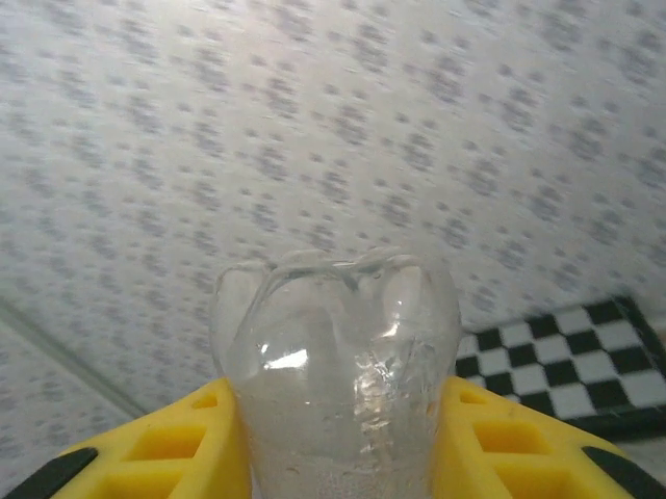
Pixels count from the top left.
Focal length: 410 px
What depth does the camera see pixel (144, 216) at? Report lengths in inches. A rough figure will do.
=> 24 in
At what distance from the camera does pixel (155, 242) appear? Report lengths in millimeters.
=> 643 mm
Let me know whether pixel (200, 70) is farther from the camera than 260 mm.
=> Yes
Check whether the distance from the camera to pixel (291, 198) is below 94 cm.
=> Yes
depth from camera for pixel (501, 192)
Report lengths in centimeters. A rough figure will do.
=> 50 cm
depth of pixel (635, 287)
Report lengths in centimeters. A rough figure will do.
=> 56 cm
